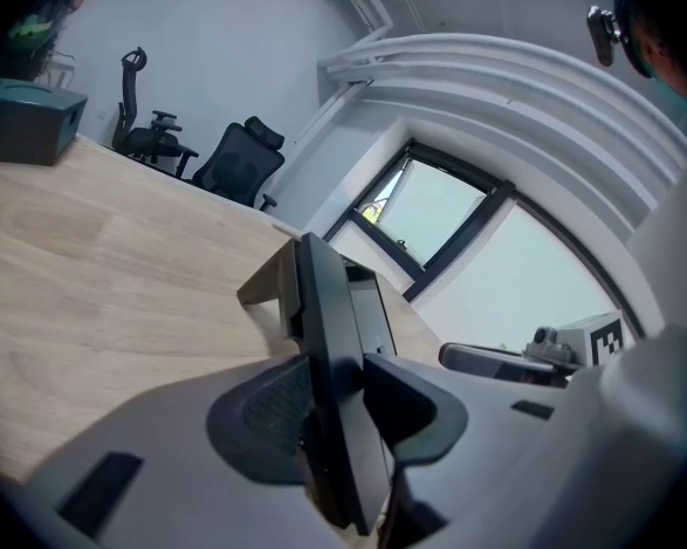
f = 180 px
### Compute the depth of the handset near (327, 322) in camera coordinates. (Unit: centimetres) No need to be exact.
Approximately 10 centimetres.

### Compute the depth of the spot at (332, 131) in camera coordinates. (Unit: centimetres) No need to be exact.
Approximately 154 centimetres.

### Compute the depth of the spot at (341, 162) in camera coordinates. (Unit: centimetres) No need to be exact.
Approximately 134 centimetres.

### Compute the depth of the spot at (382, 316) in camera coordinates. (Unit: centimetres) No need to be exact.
Approximately 15 centimetres.

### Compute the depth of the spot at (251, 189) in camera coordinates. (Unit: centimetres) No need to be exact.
Approximately 110 centimetres.

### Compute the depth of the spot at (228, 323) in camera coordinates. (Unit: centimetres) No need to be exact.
Approximately 13 centimetres.

